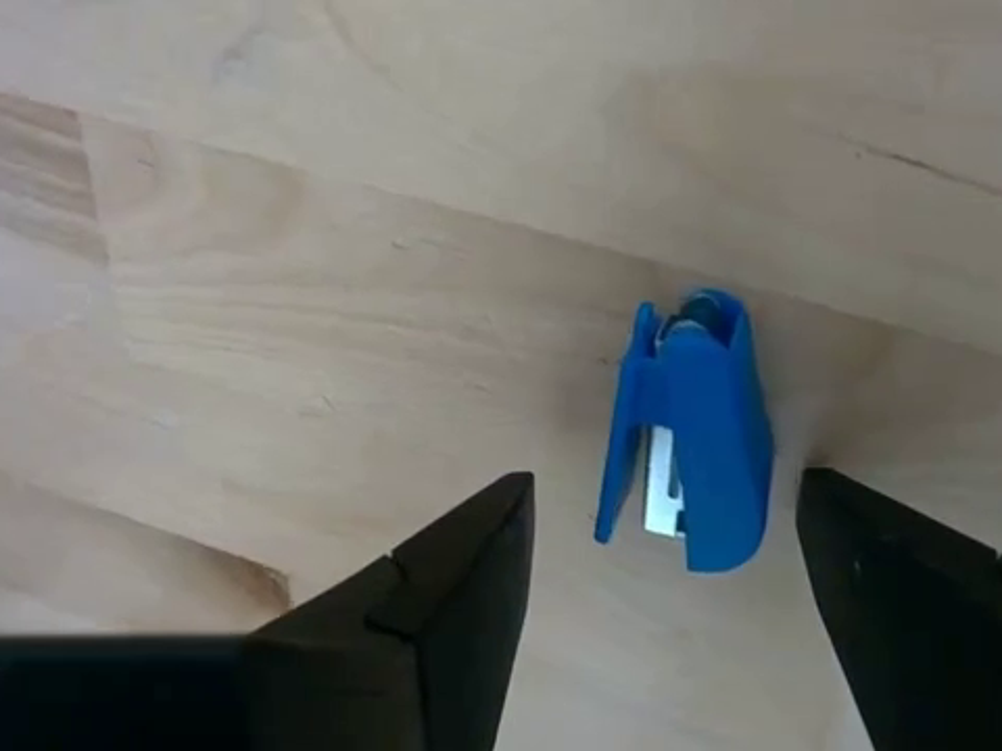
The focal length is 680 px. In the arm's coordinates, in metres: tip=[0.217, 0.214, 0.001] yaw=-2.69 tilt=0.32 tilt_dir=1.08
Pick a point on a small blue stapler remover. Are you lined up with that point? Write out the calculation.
Small blue stapler remover: pixel (687, 393)
Spot straight below the gripper: (665, 493)
Offset right in the picture ~ 0.004 m
Offset up in the picture ~ 0.027 m
Picture right, in the arm's axes = (cos(yaw), sin(yaw)) = (cos(-2.69), sin(-2.69)) = (-0.900, -0.436)
Picture up, in the arm's axes = (-sin(yaw), cos(yaw)) = (0.436, -0.900)
Move = offset right * picture right + offset up * picture up = 0.004 * (-0.900, -0.436) + 0.027 * (0.436, -0.900) = (0.008, -0.026) m
New position = tip + move = (0.217, 0.214) + (0.008, -0.026) = (0.225, 0.188) m
Length of the move = sqrt(0.008**2 + (-0.026)**2) = 0.027 m
Lined up (within 0.02 m)? 0.027 >= 0.02, so no
